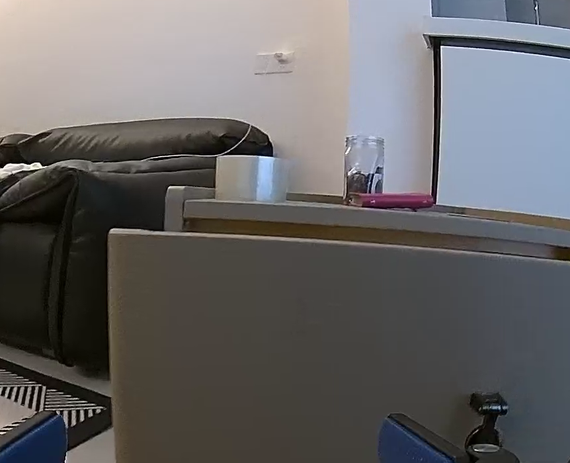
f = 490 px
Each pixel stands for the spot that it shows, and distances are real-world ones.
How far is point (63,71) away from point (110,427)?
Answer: 220.4 cm.
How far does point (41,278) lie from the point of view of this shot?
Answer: 103.6 cm.
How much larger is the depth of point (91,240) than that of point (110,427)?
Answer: 14.8 cm.
